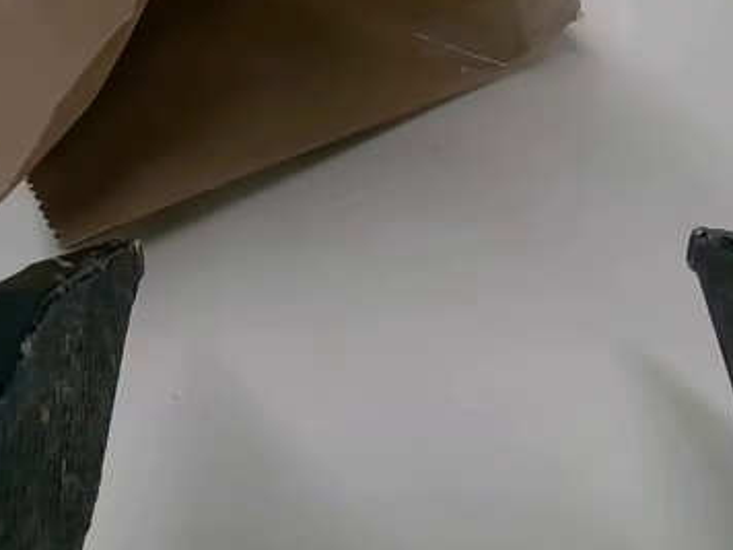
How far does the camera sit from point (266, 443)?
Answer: Roughly 0.128 m
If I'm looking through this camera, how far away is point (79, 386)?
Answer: Roughly 0.082 m
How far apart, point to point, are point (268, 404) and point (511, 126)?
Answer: Roughly 0.081 m
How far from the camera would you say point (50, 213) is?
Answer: Roughly 0.157 m
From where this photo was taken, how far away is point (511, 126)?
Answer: Roughly 0.173 m
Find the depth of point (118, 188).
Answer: Roughly 0.161 m
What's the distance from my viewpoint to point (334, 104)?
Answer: Roughly 0.174 m
